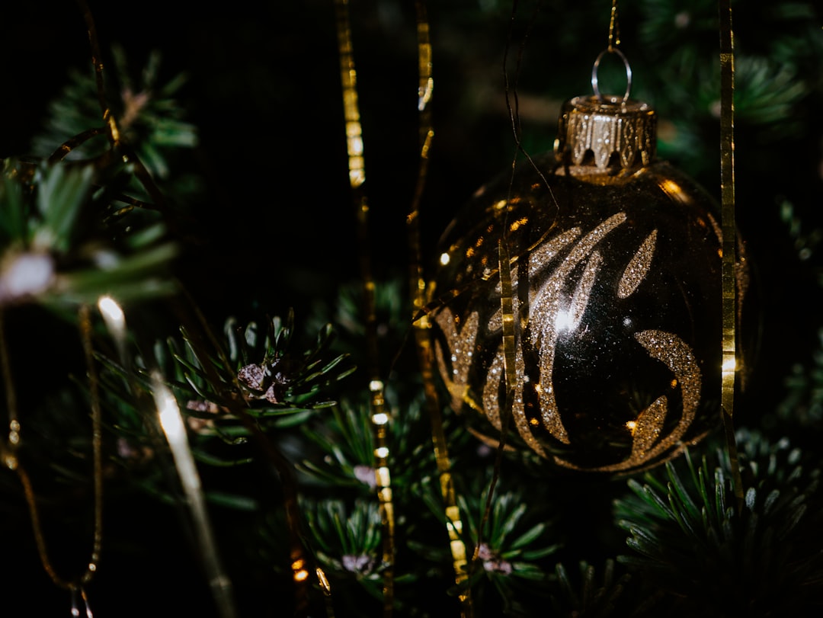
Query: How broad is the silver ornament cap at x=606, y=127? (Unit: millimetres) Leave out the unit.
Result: 21
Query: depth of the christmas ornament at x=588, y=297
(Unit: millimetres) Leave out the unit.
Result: 185
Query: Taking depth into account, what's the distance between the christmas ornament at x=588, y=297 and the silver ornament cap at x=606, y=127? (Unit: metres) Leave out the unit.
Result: 0.038
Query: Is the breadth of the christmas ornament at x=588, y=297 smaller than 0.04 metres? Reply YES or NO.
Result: NO
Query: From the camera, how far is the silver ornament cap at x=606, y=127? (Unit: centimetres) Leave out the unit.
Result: 19.5
